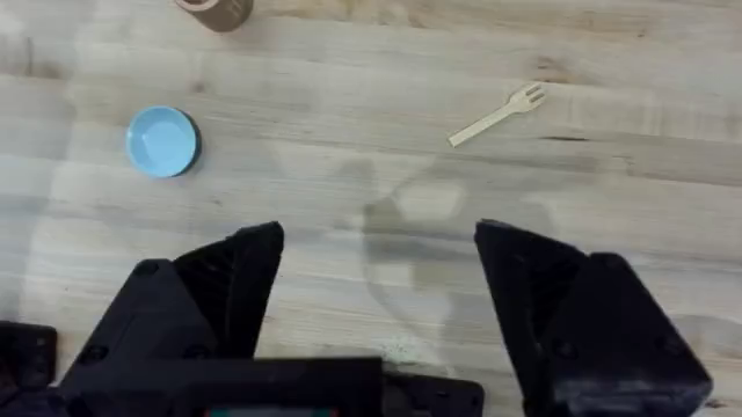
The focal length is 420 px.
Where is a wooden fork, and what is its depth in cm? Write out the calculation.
Location: (499, 114)
Edge pixels: (448, 138), (545, 89)
Size in pixels = √((545 - 448)² + (138 - 89)²) = 109 px
True size ≈ 11.5 cm
Depth = focal length · true size / size in pixels = 420 · 11.5 / 109 = 44.3 cm
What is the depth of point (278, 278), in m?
0.480
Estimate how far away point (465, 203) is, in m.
0.466
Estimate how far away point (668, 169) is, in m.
0.452
